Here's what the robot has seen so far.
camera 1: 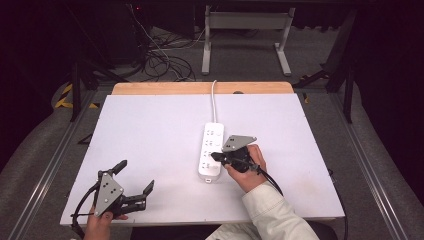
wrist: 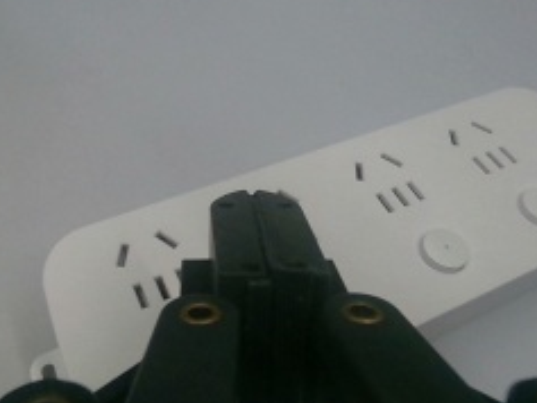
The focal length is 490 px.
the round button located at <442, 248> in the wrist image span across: 1.4cm
